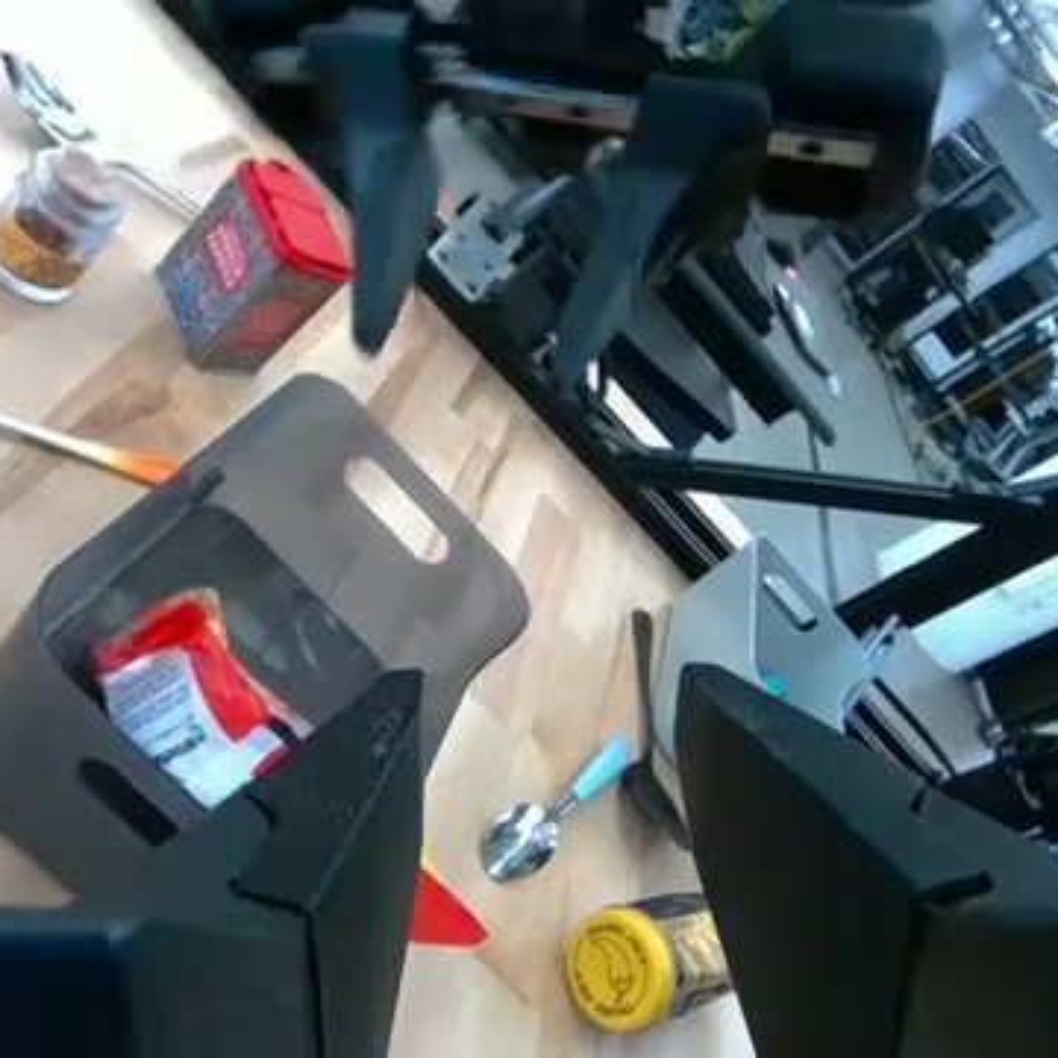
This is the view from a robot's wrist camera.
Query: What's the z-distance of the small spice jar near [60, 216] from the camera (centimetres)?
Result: 38.0 cm
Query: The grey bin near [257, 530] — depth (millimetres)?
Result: 429 mm
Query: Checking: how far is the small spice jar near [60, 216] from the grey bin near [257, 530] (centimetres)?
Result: 15.1 cm
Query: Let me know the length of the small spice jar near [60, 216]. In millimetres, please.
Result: 65 mm
